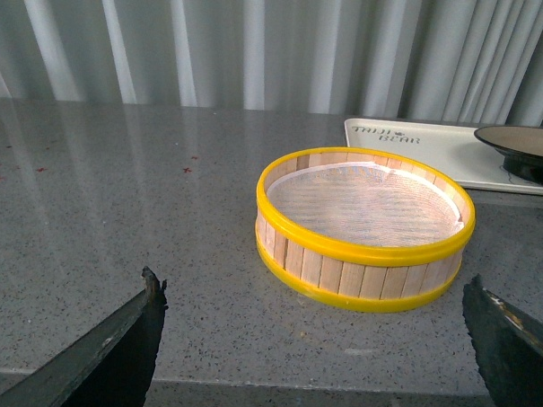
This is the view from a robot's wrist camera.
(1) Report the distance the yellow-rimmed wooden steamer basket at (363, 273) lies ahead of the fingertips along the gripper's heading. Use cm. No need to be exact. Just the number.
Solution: 15
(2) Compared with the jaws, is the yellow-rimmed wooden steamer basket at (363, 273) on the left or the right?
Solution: right
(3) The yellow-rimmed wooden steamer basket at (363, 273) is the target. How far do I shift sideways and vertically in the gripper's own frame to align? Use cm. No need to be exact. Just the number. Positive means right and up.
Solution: 6, -11
